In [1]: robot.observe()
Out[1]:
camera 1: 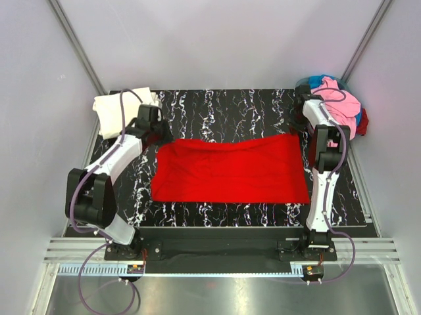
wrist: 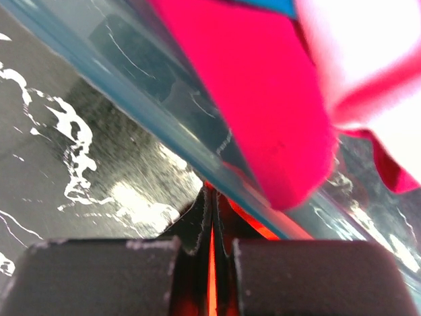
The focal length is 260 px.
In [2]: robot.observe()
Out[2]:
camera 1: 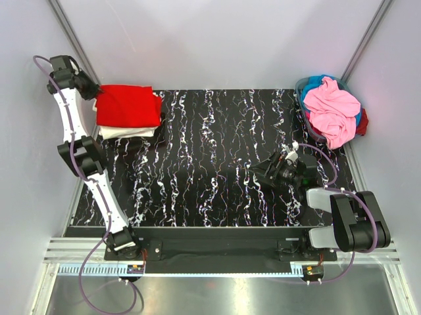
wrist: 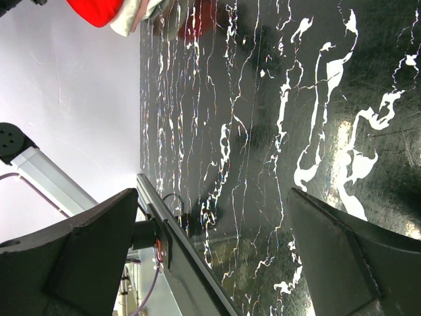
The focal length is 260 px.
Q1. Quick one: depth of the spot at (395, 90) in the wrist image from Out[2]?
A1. Roughly 13.5 centimetres.

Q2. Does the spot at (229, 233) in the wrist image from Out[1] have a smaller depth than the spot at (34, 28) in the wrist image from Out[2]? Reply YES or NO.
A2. YES.

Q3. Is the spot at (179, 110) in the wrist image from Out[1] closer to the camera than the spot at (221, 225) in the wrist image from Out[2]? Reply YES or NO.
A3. YES.

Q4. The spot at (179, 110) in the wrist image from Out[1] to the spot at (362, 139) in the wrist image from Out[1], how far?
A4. Roughly 9.3 centimetres.

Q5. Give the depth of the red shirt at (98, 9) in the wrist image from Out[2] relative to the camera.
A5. Roughly 54.6 centimetres.

